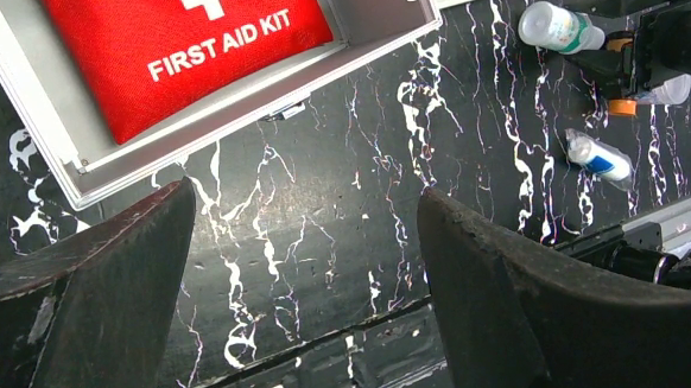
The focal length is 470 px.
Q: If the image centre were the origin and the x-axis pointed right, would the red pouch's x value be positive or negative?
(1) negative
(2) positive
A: (1)
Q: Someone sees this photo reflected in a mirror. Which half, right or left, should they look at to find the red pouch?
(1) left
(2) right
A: (2)
